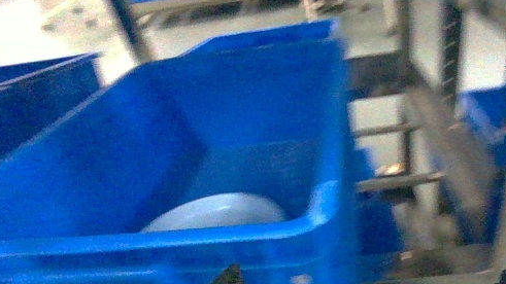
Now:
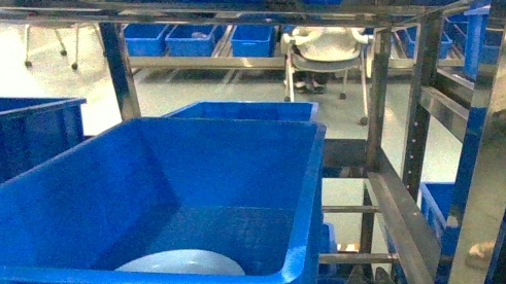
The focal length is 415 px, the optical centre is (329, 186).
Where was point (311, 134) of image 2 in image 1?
[332, 52]
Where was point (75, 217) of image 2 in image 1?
[102, 176]
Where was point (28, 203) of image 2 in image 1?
[48, 168]
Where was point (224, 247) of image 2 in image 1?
[260, 187]
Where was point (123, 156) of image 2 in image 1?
[139, 106]
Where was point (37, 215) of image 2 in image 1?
[61, 180]
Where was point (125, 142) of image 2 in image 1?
[138, 91]
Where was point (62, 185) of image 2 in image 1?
[80, 145]
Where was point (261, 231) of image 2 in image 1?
[294, 165]
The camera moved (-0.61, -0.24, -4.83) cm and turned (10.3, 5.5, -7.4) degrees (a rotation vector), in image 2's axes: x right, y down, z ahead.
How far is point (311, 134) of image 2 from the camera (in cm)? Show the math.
In image 1: (332, 52)
Lens distortion: small
Without the rotation = (332, 52) rotated by (-10.3, -5.5, 7.4) degrees = (305, 129)
Parallax in x = 305 − 311 = -6 px, too small to triangulate
Depth by eye ≈ 68.7 cm
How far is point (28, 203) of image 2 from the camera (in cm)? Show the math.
In image 1: (48, 168)
Lens distortion: small
Without the rotation = (48, 168) rotated by (-10.3, -5.5, 7.4) degrees = (-14, 203)
Parallax in x = -14 − 28 = -42 px
Pixels from centre = -14 − 329 = -343 px
Depth = (focal length × move right − pixels from centre × move ahead) ÷ parallax = (415 × (-0.61) − (-343) × (-4.83)) ÷ (-42) = (-253.15 − 1656.69) ÷ (-42) = -1909.84 ÷ (-42) = 45.5 cm
